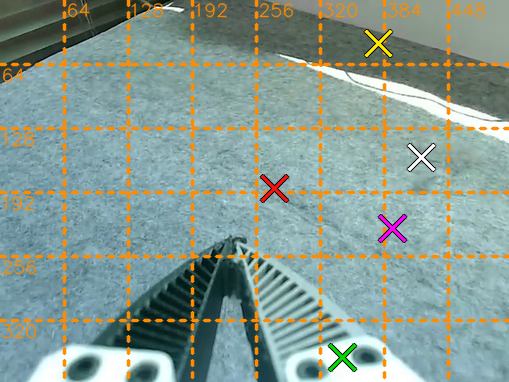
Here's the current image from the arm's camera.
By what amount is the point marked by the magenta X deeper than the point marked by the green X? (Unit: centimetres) 18.1cm
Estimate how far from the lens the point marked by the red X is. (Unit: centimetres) 28.4cm
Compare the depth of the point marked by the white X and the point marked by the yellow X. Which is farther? the point marked by the yellow X
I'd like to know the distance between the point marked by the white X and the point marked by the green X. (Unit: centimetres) 26.7cm
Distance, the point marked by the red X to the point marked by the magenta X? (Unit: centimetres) 9.2cm
